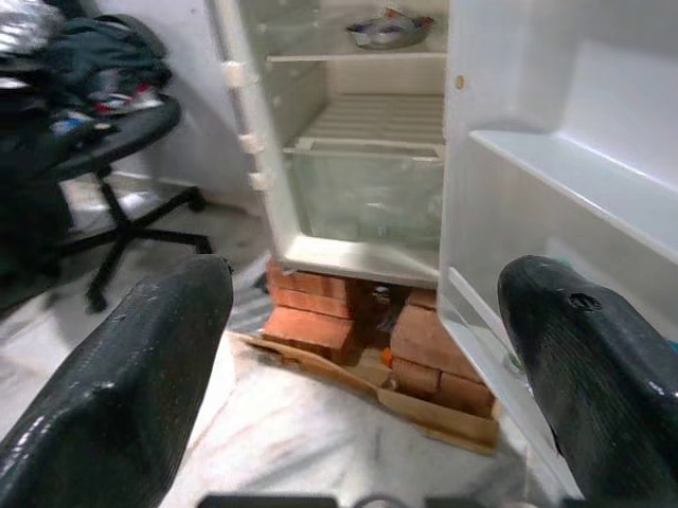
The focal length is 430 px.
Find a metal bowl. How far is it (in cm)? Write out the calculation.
Location: (387, 28)
Endpoints: (353, 36), (433, 22)
Apparent size = sqrt((433 - 353)^2 + (36 - 22)^2) = 81 px
Real size: about 13.7 cm
Depth = focal length * real size / apparent size = 430 * 13.7 / 81 = 72.7 cm
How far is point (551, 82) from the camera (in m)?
0.457
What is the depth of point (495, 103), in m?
0.510
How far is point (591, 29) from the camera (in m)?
0.396
